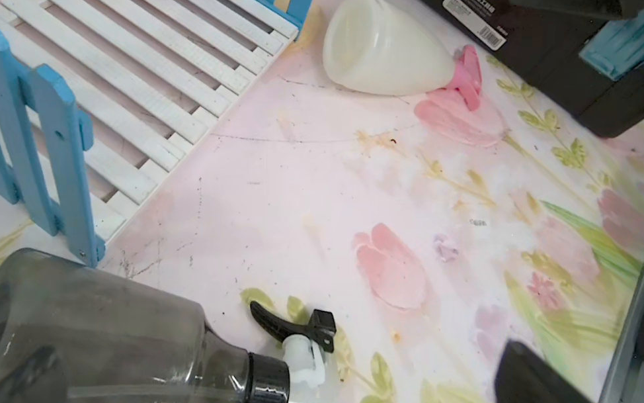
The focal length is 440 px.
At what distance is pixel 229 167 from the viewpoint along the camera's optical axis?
36.3 centimetres

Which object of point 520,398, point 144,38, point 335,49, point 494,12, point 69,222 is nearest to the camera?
point 520,398

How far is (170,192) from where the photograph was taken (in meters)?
0.336

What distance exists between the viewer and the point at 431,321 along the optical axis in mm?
365

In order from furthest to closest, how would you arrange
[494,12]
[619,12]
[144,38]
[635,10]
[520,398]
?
[494,12] > [144,38] > [619,12] > [635,10] > [520,398]

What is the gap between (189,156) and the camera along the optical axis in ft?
1.162

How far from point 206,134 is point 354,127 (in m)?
0.148

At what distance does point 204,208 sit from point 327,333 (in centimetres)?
12.2

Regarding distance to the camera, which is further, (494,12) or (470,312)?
(494,12)

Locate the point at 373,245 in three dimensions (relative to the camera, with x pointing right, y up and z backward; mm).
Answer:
(40, -30, -377)

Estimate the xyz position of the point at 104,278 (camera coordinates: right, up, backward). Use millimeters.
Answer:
(-116, -37, -236)

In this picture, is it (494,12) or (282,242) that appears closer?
(282,242)

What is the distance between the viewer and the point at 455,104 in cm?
49.2

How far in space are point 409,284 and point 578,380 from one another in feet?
0.464

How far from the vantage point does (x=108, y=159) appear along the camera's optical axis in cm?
31.0

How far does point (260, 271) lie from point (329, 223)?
0.070m

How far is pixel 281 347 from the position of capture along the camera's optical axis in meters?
0.317

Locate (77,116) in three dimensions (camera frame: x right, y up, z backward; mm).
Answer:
(-102, 33, -174)

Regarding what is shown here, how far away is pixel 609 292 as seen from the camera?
1.434 ft

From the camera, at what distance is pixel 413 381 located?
340mm

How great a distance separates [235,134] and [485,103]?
29.5 centimetres

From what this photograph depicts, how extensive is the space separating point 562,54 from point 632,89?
0.238 ft

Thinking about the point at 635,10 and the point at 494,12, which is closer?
the point at 635,10
